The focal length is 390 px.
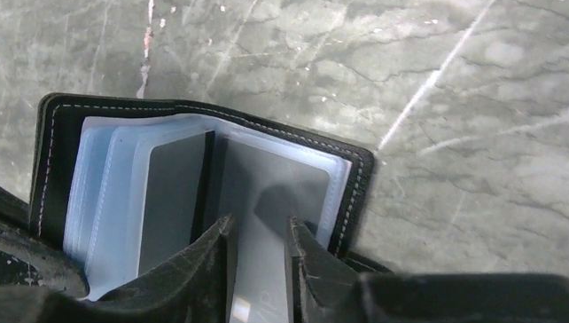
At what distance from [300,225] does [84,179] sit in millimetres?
71

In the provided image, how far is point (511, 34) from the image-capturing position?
0.119 m

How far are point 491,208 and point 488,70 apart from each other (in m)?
0.044

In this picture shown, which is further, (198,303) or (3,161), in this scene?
(3,161)

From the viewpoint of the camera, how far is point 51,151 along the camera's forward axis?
11.3 cm

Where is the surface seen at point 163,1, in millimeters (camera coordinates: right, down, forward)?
(-57, -75, 182)

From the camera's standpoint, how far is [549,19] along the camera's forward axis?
4.48 inches

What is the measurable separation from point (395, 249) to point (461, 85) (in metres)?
0.062

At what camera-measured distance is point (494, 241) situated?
0.127m

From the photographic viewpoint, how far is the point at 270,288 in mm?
166

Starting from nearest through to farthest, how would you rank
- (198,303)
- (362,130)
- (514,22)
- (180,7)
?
(198,303)
(514,22)
(362,130)
(180,7)

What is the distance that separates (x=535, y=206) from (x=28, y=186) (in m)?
0.294

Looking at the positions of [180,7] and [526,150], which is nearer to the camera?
[526,150]

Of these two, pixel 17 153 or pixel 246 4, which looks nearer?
pixel 246 4

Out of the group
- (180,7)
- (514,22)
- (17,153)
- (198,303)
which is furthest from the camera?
(17,153)

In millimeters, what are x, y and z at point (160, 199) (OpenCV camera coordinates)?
(-45, 14, 137)

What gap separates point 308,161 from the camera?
150 mm

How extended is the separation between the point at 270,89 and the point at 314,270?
0.298ft

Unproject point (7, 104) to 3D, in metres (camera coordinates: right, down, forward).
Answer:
(-0.192, -0.040, 0.261)

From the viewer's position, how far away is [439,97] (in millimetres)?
130

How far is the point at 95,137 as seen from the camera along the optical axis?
0.116m

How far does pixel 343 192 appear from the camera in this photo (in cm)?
14.5

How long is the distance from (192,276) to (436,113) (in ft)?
0.312
